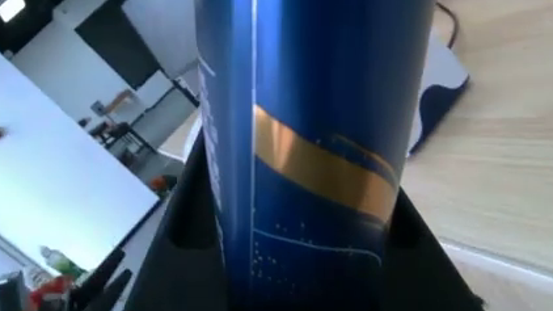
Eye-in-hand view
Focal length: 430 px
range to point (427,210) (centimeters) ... 34
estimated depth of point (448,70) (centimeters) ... 40
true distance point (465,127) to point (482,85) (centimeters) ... 5
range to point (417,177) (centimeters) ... 37
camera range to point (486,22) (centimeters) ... 47
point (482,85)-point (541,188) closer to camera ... point (541,188)
